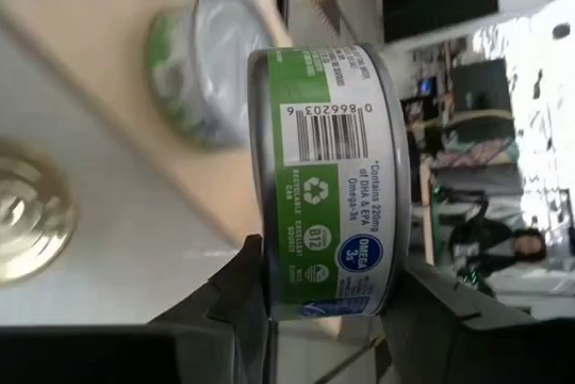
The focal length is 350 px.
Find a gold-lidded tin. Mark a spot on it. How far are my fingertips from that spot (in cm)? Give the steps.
Where the fingertips would meet: pixel (322, 252), depth ≈ 10.9 cm
Gold-lidded tin: pixel (9, 198), depth ≈ 24.2 cm
Forward = object depth − fingertip depth = 24.2 − 10.9 = 13.3 cm
Right of the fingertips ≈ -21.0 cm
Down from the fingertips ≈ -1.4 cm
Straight-line distance = √(forward² + right² + down²) = √(13.3² + (-21.0)² + (-1.4)²) = 24.9 cm
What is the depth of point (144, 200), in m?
0.348
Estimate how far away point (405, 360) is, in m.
0.082
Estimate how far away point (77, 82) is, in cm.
14.1
